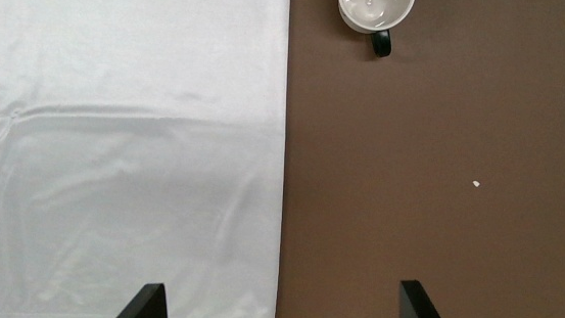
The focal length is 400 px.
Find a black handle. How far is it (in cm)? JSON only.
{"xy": [381, 40], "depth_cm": 51.8}
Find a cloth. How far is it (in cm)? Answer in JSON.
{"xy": [136, 13], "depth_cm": 57.5}
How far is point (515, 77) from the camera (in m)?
0.568
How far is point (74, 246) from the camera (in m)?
0.641
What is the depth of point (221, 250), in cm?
63.0
